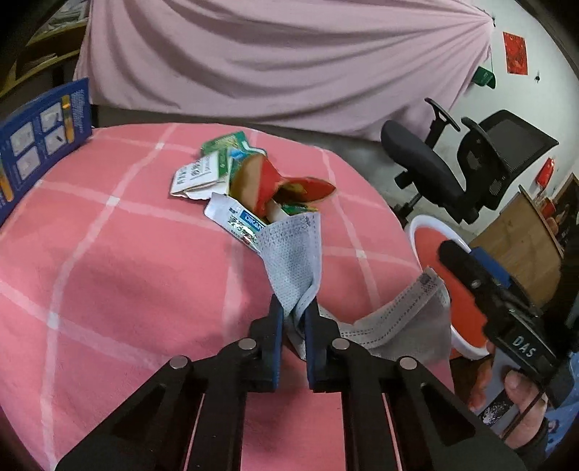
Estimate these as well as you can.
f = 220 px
Report the depth value at point x=127, y=274.
A) 31.7cm
B) 10.3cm
C) 18.0cm
D) 5.8cm
B) 10.3cm
I want to know how far point x=353, y=220 is from the camera.
A) 22.8cm
B) 7.4cm
C) 4.2cm
D) 13.0cm
A) 22.8cm
Report the depth value at point x=440, y=162.
A) 115.1cm
B) 22.3cm
C) 66.6cm
D) 38.5cm
C) 66.6cm
